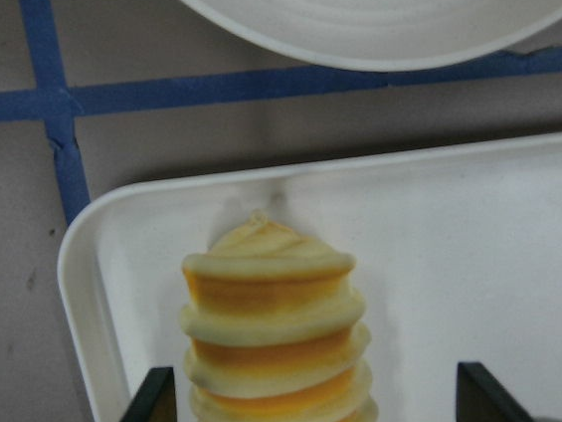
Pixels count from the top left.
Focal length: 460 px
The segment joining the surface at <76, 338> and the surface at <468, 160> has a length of 16 centimetres.
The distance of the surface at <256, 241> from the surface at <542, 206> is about 11 centimetres.
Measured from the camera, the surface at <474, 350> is 20 centimetres away.
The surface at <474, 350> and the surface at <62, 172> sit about 18 centimetres from each other.
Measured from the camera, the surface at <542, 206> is 18 centimetres away.
